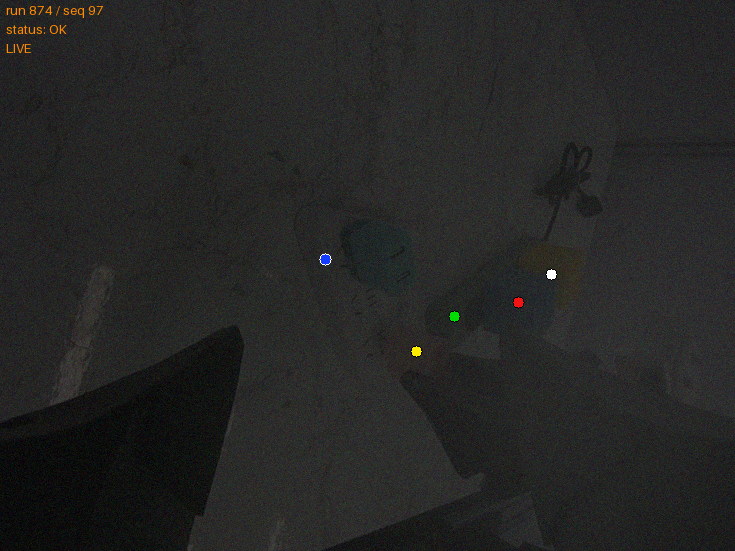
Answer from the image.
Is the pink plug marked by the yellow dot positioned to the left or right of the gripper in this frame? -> I'm going with right.
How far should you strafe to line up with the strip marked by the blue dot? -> Something like 31 millimeters left.
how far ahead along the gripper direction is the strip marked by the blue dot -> Around 126 millimeters forward.
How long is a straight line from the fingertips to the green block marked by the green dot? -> That's about 324 millimeters.
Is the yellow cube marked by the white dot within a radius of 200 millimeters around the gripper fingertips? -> Nope.
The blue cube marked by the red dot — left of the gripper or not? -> Nope.
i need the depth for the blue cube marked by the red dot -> Approximately 465 millimeters.
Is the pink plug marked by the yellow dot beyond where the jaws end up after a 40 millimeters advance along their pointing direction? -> Yep.
